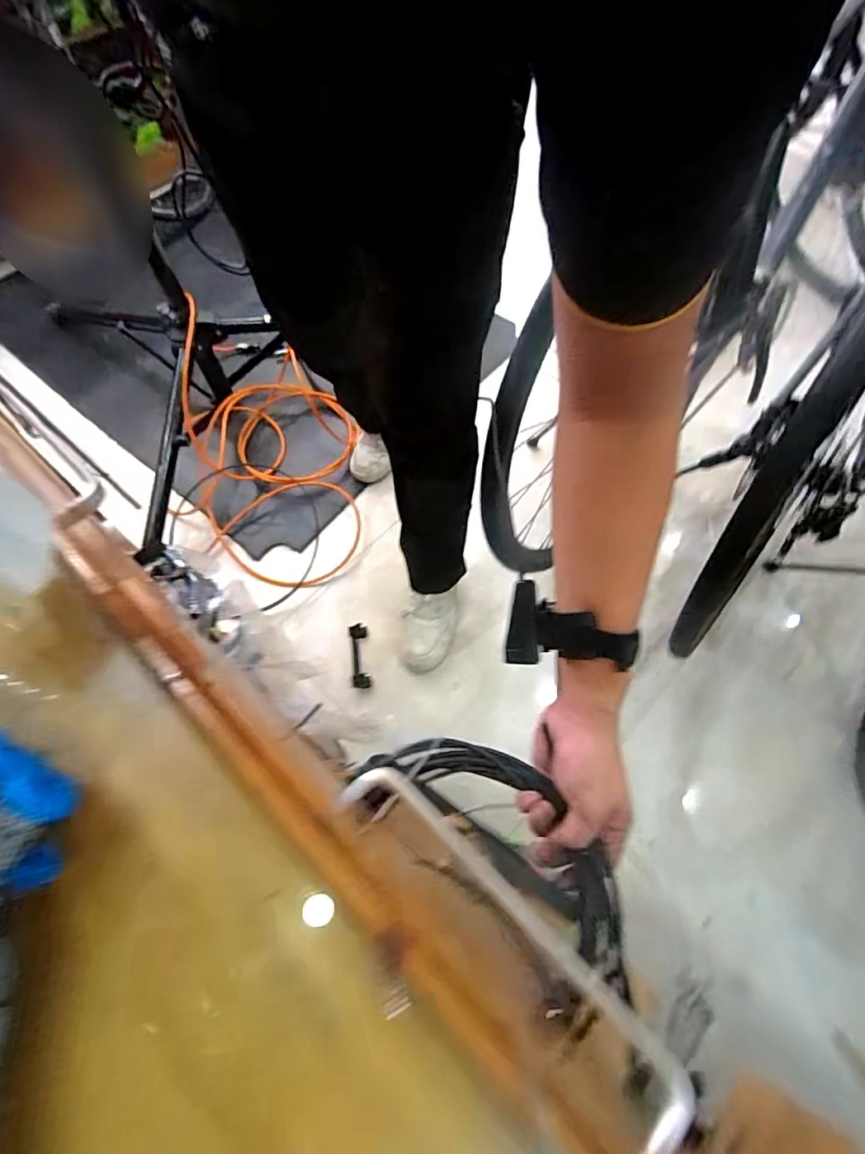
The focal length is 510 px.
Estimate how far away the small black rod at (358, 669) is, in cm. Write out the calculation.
Edges: (357, 623), (362, 690)
True span ≈ 13.3 cm
Apparent span = sqrt((362 - 357)^2 + (690 - 623)^2) = 67 px
Depth = focal length * true span / apparent span = 510 * 13.3 / 67 = 101.2 cm
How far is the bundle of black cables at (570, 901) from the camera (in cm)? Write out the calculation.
Edges: (350, 775), (631, 1000)
True span ≈ 28.1 cm
Apparent span = sqrt((631 - 350)^2 + (1000 - 775)^2) = 360 px
Depth = focal length * true span / apparent span = 510 * 28.1 / 360 = 39.8 cm
